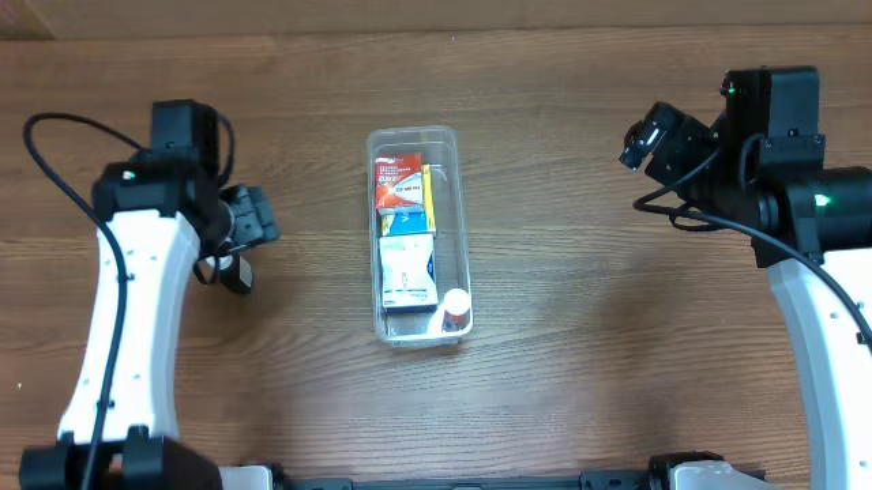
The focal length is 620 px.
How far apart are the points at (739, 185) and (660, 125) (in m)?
0.150
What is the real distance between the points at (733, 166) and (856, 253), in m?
0.128
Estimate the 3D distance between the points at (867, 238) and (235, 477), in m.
0.562
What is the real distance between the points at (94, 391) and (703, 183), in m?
0.508
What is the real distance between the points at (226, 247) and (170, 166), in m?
0.184
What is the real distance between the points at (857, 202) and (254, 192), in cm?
57.7
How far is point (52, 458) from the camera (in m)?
0.391
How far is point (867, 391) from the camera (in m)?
0.395
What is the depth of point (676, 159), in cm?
59.0
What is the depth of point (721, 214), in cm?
61.0
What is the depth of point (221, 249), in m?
0.676
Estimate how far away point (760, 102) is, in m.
0.472
